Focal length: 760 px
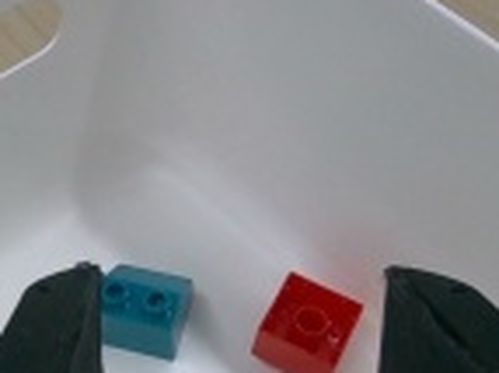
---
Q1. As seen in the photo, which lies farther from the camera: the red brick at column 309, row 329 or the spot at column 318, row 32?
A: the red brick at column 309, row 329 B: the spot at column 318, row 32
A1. A

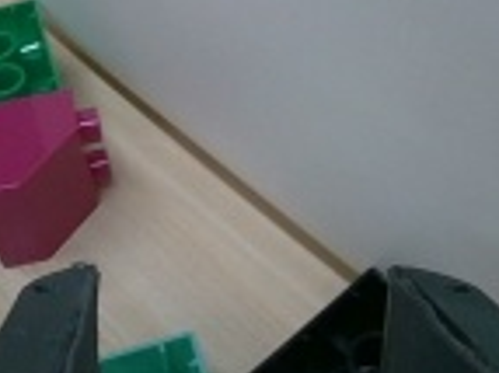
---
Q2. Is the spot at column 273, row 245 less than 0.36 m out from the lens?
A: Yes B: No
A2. A

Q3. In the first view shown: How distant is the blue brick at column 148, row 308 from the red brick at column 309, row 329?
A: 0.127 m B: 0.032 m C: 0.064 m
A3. C

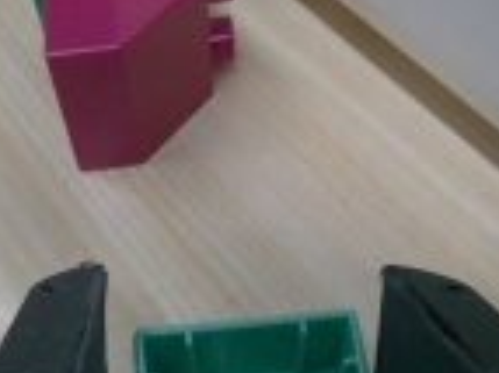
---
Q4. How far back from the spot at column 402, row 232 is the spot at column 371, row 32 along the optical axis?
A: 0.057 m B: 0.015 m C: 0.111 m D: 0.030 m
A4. D

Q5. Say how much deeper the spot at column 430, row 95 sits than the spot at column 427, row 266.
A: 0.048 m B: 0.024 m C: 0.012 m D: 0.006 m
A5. B

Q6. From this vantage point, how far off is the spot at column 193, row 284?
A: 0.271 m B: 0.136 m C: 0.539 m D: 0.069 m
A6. B

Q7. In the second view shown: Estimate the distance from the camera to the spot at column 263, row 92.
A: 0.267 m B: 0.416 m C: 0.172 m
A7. C

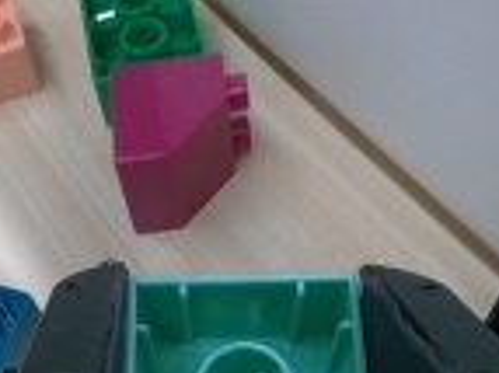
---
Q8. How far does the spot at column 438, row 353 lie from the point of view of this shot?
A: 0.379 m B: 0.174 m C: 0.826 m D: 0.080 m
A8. D

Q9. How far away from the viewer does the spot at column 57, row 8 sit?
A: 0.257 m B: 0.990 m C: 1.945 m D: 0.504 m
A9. A

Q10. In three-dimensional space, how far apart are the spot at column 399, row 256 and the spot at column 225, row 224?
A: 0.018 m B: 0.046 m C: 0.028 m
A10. B

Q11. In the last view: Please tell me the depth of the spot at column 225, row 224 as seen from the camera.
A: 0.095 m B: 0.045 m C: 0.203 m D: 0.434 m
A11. C

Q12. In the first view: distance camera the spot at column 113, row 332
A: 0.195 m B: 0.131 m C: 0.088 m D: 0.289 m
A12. D

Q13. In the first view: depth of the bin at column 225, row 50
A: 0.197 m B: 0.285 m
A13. B

